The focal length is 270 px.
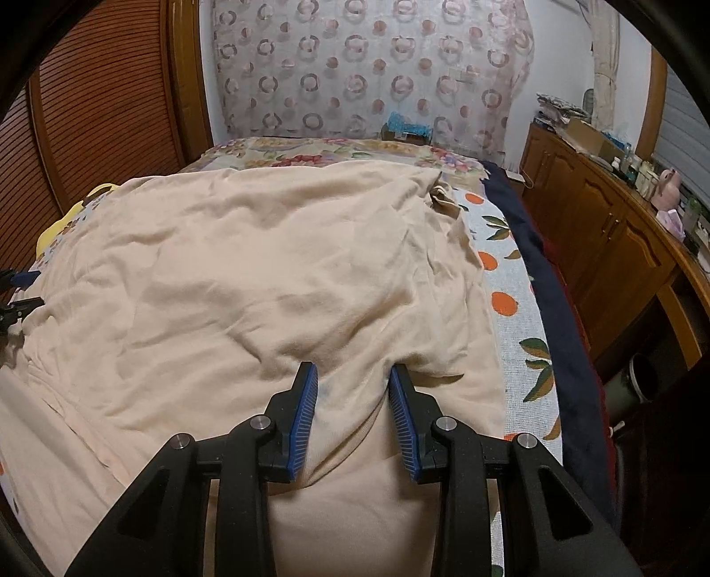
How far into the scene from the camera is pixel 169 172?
3.283ft

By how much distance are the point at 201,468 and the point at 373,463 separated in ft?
0.211

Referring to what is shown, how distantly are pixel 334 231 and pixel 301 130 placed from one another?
80.39 inches

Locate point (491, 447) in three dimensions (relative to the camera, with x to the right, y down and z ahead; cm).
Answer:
(4.0, 4.2, 6.5)

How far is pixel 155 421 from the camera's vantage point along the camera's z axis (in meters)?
0.097

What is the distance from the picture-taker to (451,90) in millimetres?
1332

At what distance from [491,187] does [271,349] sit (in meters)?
1.152

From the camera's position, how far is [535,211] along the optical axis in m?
1.423

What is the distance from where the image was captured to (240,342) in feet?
0.413

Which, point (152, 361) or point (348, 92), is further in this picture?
point (348, 92)

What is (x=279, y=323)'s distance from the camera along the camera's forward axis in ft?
0.419

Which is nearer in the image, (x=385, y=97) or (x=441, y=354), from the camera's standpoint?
(x=441, y=354)

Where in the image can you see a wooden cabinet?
(599, 240)

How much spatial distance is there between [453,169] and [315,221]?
3.612 ft

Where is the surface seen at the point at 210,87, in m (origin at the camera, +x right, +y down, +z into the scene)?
(-1.097, -1.677, 1.408)

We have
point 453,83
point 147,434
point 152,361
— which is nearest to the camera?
point 147,434

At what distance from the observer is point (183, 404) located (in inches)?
4.11

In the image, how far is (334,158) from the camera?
3.524ft
